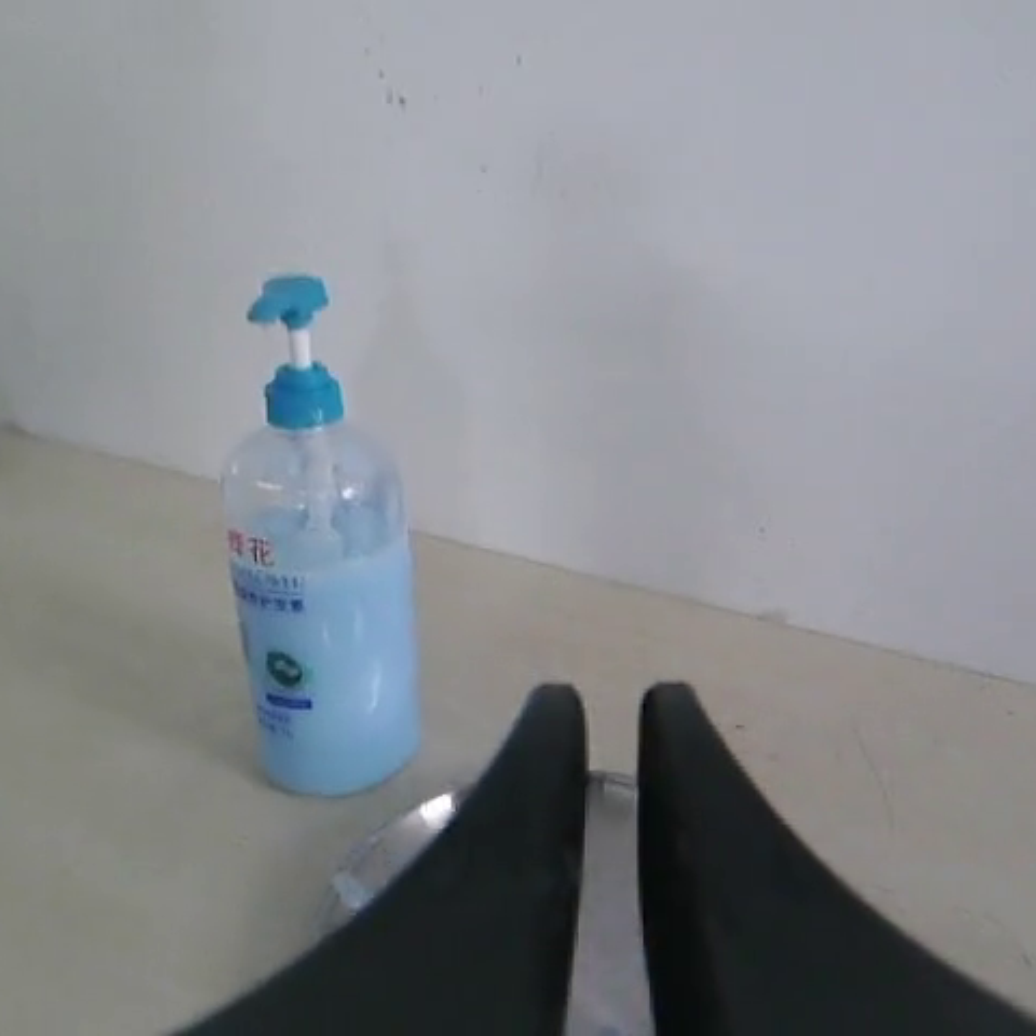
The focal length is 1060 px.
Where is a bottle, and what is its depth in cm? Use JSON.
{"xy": [314, 495], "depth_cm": 50.2}
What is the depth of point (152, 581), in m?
0.783
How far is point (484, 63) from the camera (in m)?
0.660
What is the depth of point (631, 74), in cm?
62.2
